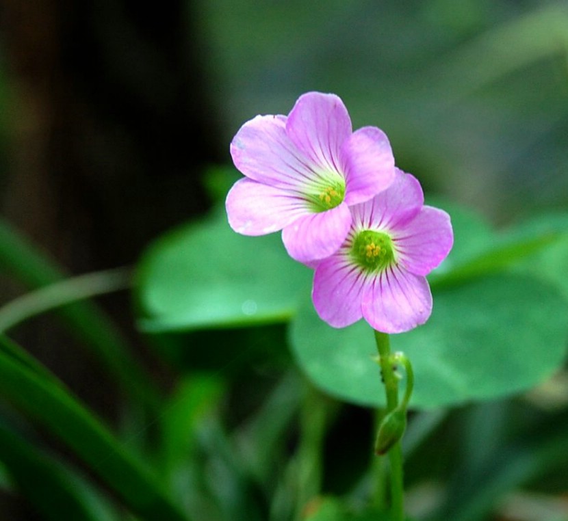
the flower bud camera range = 4.6 inches
the surface at <324, 140> camera range = 4.6 inches
the pink flower at pixel <306, 176> camera range = 4.8 inches
the purple-pink flower pair camera range = 4.4 inches
the green flower center at pixel <372, 250> camera range = 4.7 inches
the surface at <411, 344> camera range = 6.7 inches
the purple-pink flower pair at pixel <339, 213> distance from the pink flower at pixel <306, 176> = 0.5 inches
the surface at <302, 344> distance from viewpoint = 6.5 inches
